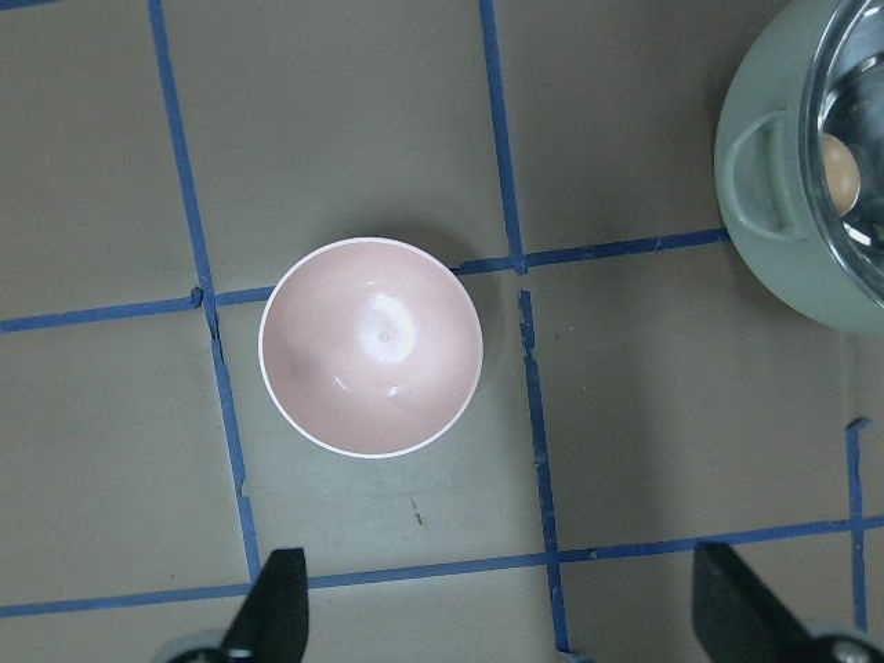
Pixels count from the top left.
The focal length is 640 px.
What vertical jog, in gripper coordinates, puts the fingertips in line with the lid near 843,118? up 17.2 centimetres
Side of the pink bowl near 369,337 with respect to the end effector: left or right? left
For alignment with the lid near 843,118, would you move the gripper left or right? right
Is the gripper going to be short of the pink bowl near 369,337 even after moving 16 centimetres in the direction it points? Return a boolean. true
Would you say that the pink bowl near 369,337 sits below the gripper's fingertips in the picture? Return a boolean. false
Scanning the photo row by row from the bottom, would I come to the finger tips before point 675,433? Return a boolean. true
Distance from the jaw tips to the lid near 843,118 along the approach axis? 27.8 centimetres
